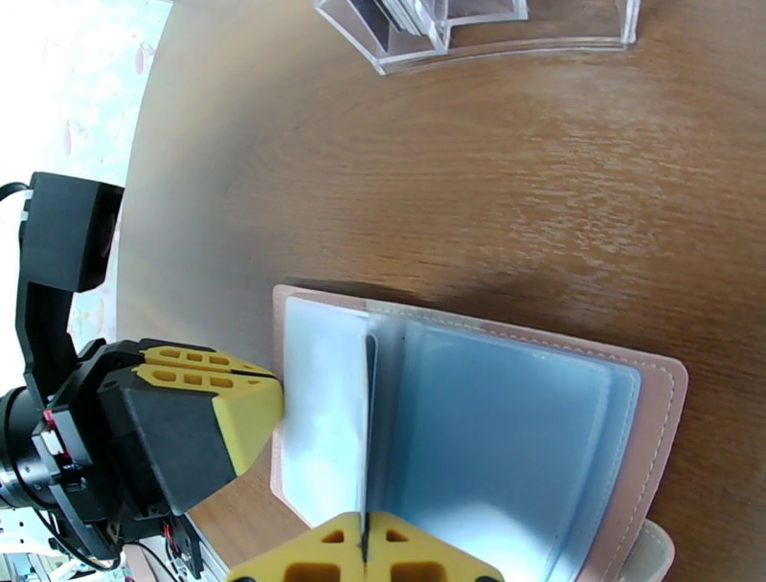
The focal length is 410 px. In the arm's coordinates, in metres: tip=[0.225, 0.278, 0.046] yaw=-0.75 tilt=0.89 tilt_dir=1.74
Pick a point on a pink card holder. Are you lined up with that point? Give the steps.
Pink card holder: at (517, 441)
Where the gripper would land if it went straight down: (461, 477)
Error right in the picture ≈ 0.018 m
Error up in the picture ≈ 0.014 m
Picture right, in the arm's axes = (cos(yaw), sin(yaw)) = (cos(-0.75), sin(-0.75)) = (0.732, -0.682)
Picture up, in the arm's axes = (-sin(yaw), cos(yaw)) = (0.682, 0.732)
Move = error right × picture right + error up × picture up = 0.018 × (0.732, -0.682) + 0.014 × (0.682, 0.732) = (0.023, -0.002) m
Target = tip + move = (0.225, 0.278) + (0.023, -0.002) = (0.248, 0.276) m
Length of the move = √(0.023² + (-0.002)²) = 0.023 m
Lined up (within 0.02 m)? 0.023 ≥ 0.02, so no
